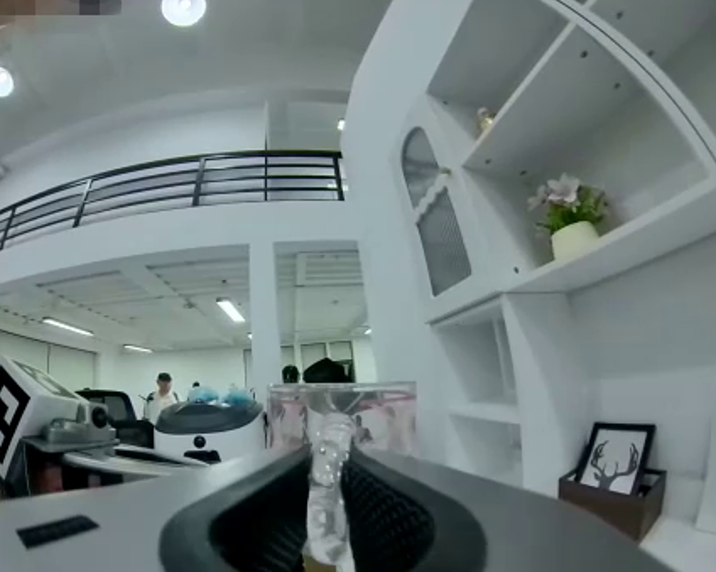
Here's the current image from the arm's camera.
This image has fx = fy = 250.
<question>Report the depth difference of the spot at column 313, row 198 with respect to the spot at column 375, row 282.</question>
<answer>0.80 meters</answer>
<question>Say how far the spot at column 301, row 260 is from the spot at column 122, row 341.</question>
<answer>4.44 meters</answer>
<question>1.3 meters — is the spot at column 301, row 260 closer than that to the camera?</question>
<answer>no</answer>
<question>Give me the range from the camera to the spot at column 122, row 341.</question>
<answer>3.89 meters</answer>
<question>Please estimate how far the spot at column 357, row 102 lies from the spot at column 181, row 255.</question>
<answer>2.18 meters</answer>
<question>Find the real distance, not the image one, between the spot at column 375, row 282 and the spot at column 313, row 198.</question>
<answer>1.38 meters</answer>
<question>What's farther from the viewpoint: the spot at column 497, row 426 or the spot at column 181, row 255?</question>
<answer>the spot at column 181, row 255</answer>
